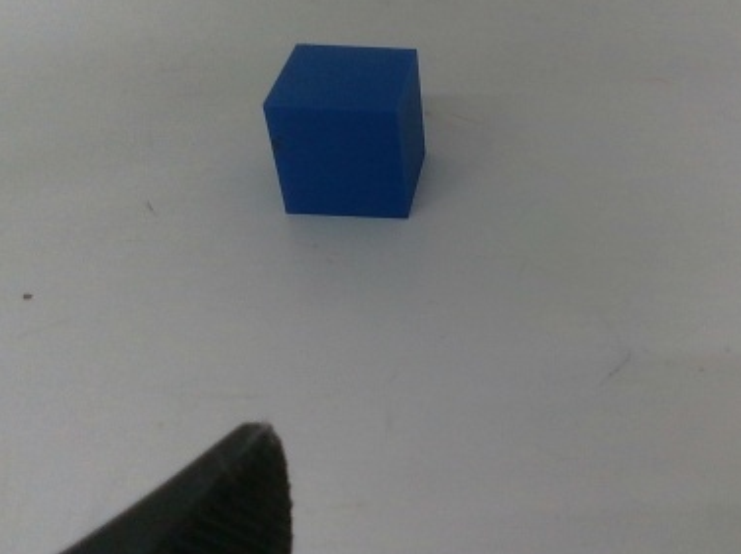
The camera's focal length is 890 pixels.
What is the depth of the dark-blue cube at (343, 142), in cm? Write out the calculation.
Real span: about 7.0 cm
Edge pixels: (343, 46), (343, 215)
Apparent span = 215 - 46 = 169 px
Depth = focal length * real span / apparent span = 890 * 7.0 / 169 = 36.9 cm
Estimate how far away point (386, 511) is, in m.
0.259
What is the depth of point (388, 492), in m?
0.265
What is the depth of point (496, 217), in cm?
37.0
